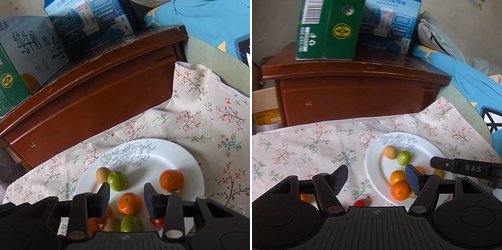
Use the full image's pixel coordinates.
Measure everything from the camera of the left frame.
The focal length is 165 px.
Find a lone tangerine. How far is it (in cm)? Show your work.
Location: (171, 180)
Edges: (158, 181), (184, 181)
Size in the image = 184 - 158 = 26 px
Real size ≈ 3.3 cm
Distance from the camera = focal length * real size / size in the image = 165 * 3.3 / 26 = 20.9 cm
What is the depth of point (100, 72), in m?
0.267
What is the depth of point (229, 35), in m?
0.136
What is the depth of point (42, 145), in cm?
36.0
